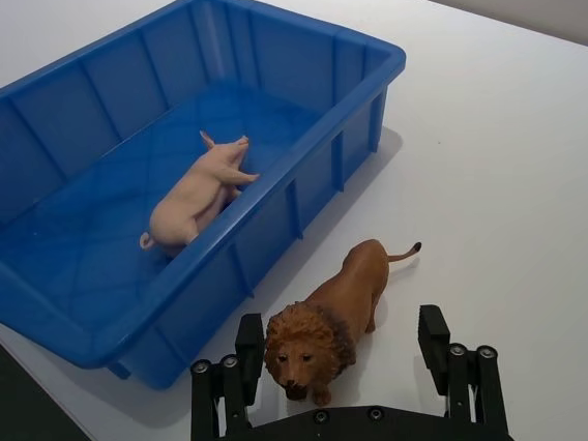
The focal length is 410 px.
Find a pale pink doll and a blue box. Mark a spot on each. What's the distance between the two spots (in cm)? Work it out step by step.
Pale pink doll: at (199, 193), depth: about 23.4 cm
Blue box: at (300, 200), depth: about 22.8 cm
Difference across the image: about 5.9 cm
Depth difference = 23.4 - 22.8 = 0.6 cm
Straight-line distance = sqrt(difference across the image^2 + depth difference^2) = sqrt(5.9^2 + 0.6^2) = 5.9 cm
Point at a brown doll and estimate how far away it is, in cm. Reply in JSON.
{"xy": [337, 305], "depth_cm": 16.5}
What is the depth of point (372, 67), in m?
0.267
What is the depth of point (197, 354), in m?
0.203
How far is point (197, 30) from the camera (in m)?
0.314
